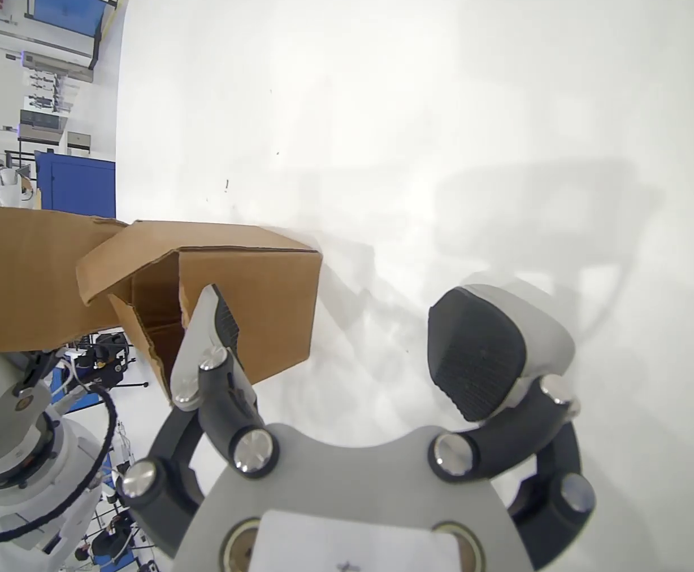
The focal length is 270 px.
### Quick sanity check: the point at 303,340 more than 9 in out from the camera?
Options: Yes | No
No

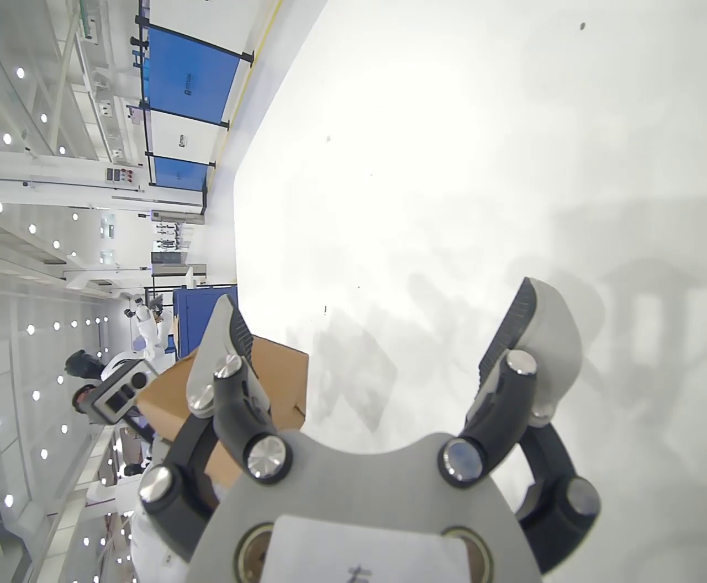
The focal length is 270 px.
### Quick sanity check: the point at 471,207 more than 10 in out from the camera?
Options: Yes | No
No

